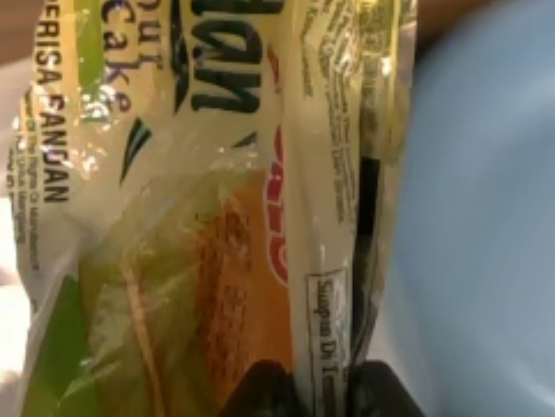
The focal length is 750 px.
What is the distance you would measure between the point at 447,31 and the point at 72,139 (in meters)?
0.223

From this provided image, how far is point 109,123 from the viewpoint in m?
0.124

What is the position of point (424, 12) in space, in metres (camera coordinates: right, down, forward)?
(0.063, -0.084, 0.312)

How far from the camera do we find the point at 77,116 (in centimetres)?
12.4

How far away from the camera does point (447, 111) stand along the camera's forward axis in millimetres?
272

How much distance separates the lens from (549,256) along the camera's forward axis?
285 mm

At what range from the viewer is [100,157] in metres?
0.125

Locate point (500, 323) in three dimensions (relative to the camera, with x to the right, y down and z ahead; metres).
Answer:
(0.084, 0.043, 0.282)

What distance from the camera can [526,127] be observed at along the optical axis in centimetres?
29.0

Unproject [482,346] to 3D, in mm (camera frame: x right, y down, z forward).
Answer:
(76, 51, 280)

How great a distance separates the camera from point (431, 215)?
28.1 cm

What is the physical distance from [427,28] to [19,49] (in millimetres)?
178

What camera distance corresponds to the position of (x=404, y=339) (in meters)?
0.276

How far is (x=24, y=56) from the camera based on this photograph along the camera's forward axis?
0.327m
